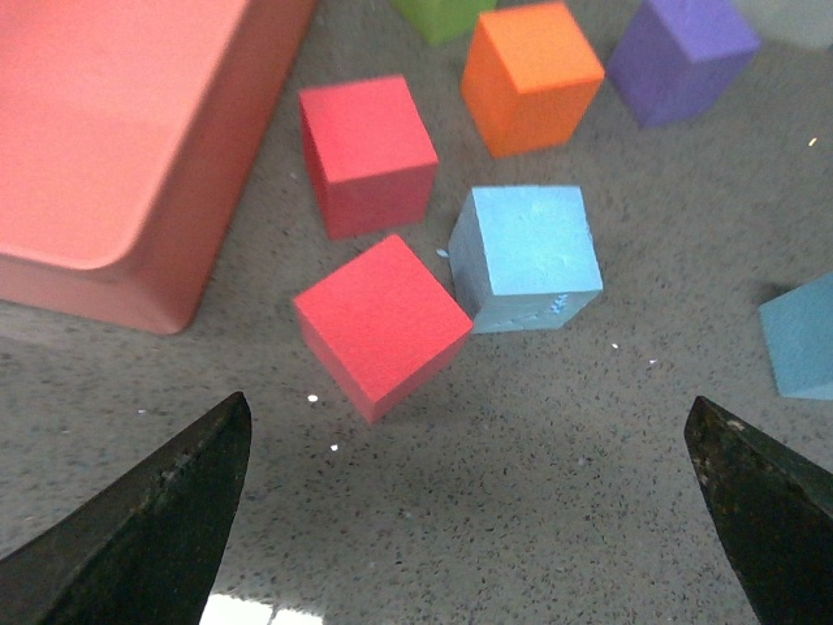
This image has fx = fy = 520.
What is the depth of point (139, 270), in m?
0.20
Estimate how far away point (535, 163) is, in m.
0.35
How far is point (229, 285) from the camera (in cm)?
28.8
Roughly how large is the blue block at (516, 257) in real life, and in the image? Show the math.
Real span ≈ 7.9 cm
Endpoints: (451, 262), (594, 252)
Apparent span = sqrt((594 - 451)^2 + (262 - 252)^2) = 143 px
